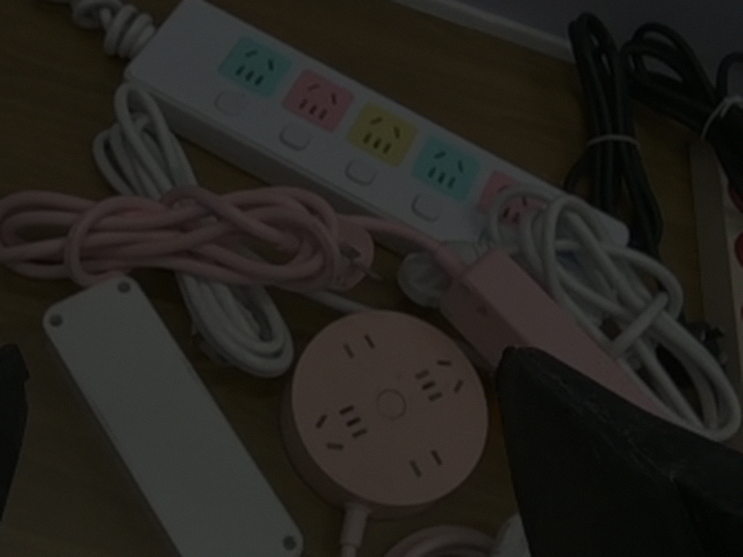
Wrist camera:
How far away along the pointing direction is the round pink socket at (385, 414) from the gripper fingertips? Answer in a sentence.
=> Along where the gripper points, the separation between its tips and the round pink socket at (385, 414) is 12.7 cm.
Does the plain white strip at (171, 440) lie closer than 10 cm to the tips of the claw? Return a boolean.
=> False
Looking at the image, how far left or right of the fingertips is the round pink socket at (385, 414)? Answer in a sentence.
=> Taken left-right from the claw, the round pink socket at (385, 414) is located 5.0 cm right.
